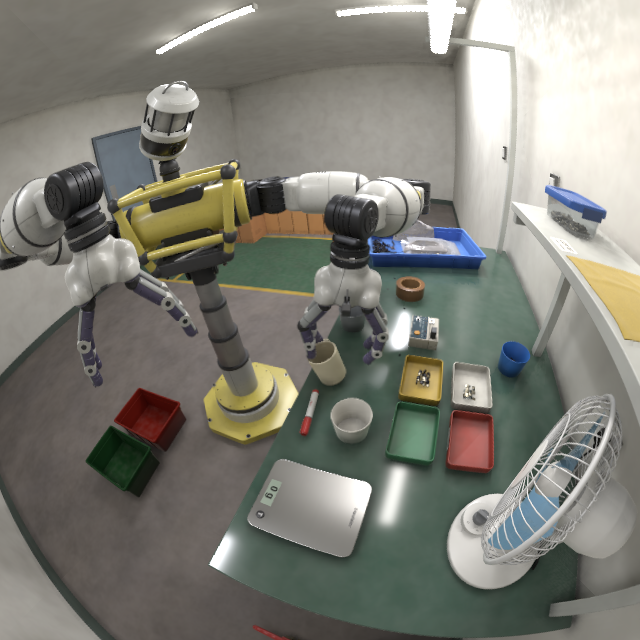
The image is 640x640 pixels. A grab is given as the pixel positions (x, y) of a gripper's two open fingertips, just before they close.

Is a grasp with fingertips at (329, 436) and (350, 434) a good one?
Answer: No

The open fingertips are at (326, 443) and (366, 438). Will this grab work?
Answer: No

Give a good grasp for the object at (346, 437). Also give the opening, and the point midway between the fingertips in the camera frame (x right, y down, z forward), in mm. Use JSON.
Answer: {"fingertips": [[333, 437], [372, 433]], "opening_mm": 88, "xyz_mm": [73, 254, 601]}

